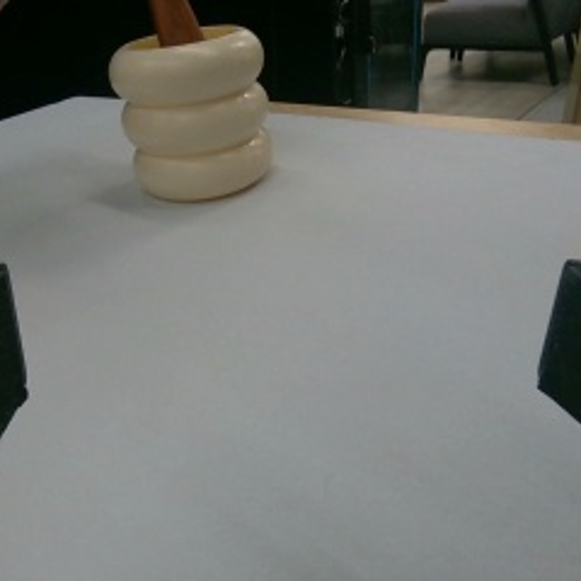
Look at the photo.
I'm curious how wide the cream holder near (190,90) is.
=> about 9.5 centimetres
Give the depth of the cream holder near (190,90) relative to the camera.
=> about 32.0 centimetres
